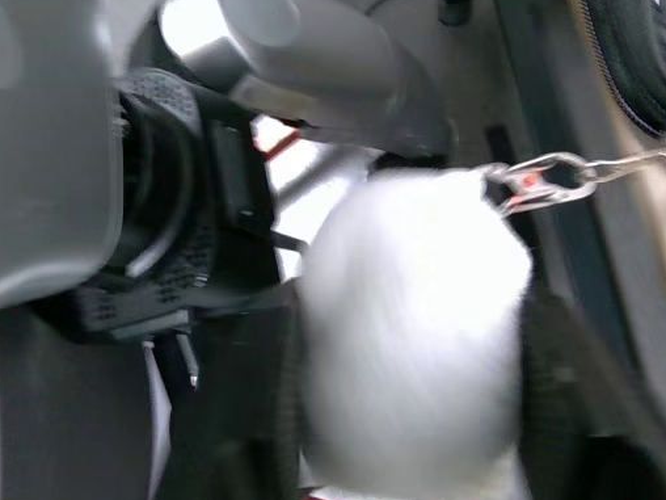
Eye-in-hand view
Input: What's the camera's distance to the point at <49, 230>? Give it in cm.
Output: 10.9 centimeters.
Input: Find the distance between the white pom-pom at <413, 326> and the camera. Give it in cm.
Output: 7.6 centimeters.
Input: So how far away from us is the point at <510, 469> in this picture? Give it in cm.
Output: 7.8 centimeters.
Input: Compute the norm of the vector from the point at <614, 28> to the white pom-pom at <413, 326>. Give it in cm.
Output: 14.2 centimeters.
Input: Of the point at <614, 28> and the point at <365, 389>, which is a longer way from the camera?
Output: The point at <614, 28>.
